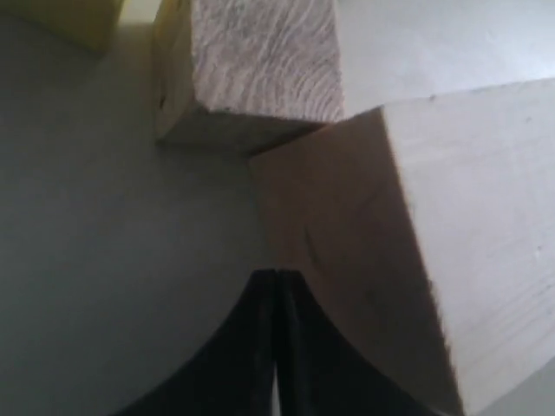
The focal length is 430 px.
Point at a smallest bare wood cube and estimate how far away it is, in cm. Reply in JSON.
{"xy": [247, 75], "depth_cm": 11.9}
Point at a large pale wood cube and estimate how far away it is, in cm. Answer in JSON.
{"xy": [411, 210], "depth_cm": 10.6}
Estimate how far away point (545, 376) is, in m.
0.24
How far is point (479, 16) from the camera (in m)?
0.25
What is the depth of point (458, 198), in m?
0.11
